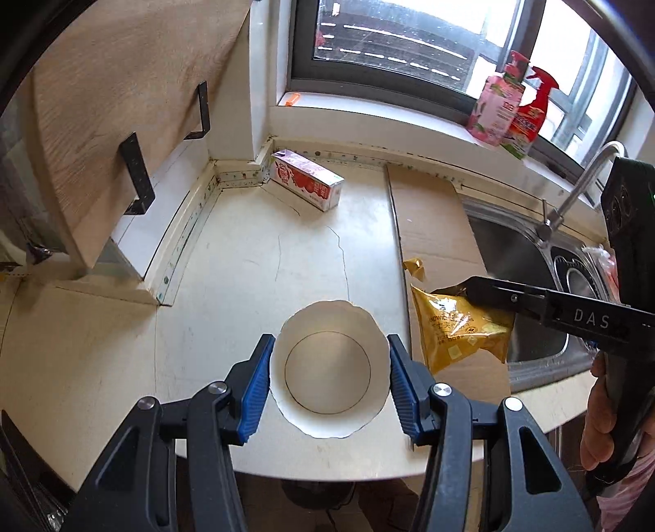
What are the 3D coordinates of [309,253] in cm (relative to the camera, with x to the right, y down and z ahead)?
(-2.3, -3.4, 35.7)

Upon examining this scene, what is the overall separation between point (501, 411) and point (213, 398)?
0.097 m

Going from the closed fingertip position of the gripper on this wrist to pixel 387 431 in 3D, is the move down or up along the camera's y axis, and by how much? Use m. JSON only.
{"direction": "down", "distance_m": 0.137}

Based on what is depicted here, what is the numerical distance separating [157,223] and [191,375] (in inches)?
7.89

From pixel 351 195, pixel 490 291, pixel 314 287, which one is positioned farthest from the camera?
pixel 351 195

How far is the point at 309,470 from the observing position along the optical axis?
0.211m

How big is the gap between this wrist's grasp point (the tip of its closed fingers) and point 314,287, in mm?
201

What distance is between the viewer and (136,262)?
0.246m

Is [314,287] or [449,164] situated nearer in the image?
[314,287]

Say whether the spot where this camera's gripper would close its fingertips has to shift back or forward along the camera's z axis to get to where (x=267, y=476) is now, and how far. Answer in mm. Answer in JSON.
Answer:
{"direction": "forward", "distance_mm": 72}

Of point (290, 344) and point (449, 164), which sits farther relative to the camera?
point (449, 164)

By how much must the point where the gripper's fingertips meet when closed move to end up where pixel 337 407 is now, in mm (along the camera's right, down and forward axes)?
(5, 20, -33)

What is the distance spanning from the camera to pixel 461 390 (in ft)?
0.864

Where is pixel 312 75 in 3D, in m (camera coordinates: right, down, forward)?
(-0.031, -0.474, 0.454)

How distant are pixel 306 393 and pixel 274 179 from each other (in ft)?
1.341

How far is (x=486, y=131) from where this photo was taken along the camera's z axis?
427mm

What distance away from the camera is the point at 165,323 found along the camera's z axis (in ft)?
0.907

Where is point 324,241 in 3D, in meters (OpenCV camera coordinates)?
(-0.002, -0.053, 0.371)

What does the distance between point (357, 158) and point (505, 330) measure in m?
0.457

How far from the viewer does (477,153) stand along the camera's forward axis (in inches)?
17.71

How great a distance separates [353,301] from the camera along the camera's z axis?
1.062 ft

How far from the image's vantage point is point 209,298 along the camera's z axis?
304mm

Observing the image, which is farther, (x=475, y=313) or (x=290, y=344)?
(x=475, y=313)

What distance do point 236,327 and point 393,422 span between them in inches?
8.51

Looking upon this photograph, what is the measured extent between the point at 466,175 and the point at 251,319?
54.5cm

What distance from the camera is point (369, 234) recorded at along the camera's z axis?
0.388 metres

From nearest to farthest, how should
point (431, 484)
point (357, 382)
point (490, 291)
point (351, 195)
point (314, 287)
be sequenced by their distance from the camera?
point (431, 484), point (357, 382), point (490, 291), point (314, 287), point (351, 195)
